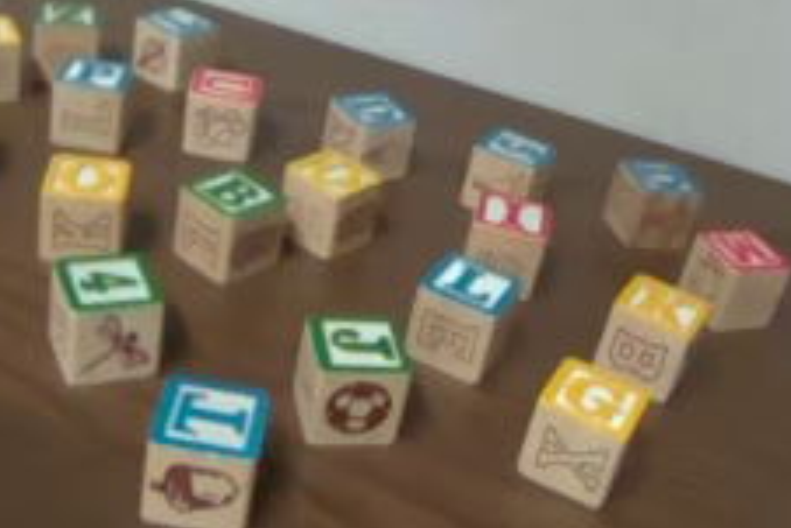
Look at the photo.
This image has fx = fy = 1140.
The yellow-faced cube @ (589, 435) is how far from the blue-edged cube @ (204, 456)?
About 12.2 cm.
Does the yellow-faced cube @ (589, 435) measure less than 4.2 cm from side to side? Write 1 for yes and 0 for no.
1
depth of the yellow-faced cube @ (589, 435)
It's roughly 35.5 cm from the lens.
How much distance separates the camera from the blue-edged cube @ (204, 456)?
The depth is 31.0 cm.
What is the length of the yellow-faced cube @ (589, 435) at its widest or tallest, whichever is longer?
Best guess, 4.3 cm.
